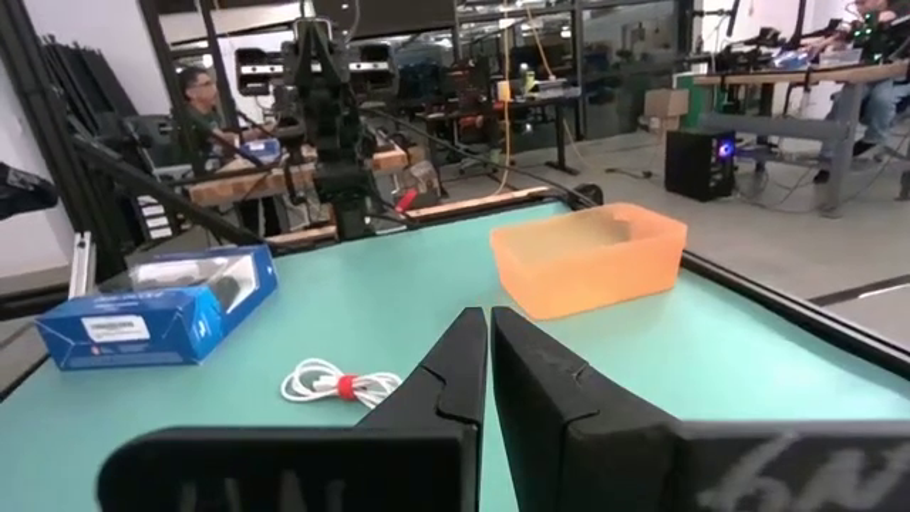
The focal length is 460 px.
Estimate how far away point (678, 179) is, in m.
3.441
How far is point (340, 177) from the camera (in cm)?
69.3
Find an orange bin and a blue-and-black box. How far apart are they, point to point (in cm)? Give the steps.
Orange bin: pixel (589, 256), depth ≈ 44.8 cm
Blue-and-black box: pixel (157, 313), depth ≈ 45.0 cm
Offset across the image ≈ 42.9 cm
Depth offset = 45.0 − 44.8 = 0.2 cm
Total distance = √(offset across the image² + depth offset²) = √(42.9² + 0.2²) = 42.9 cm
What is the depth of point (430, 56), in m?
4.470
